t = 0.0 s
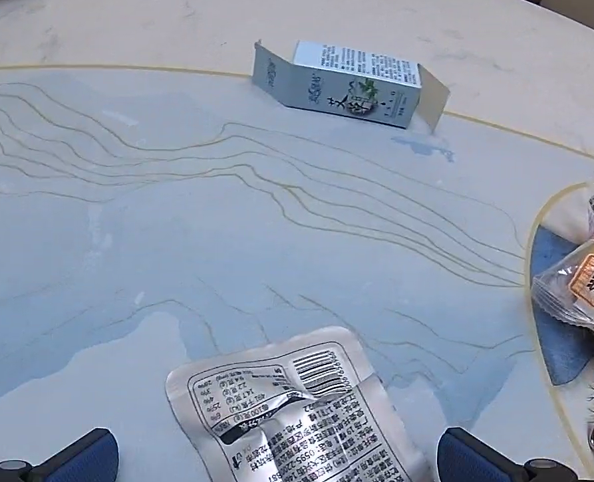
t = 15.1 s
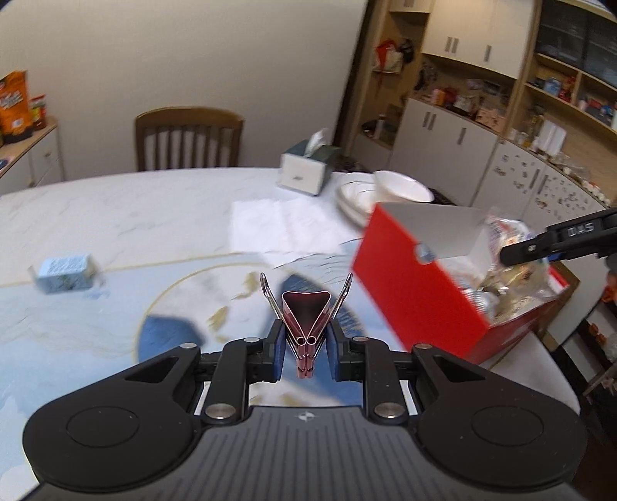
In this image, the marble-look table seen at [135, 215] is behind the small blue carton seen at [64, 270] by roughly 15.7cm.
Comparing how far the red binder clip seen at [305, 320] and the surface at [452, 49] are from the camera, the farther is the surface at [452, 49].
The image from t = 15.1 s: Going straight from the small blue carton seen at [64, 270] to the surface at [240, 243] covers 24.5cm.
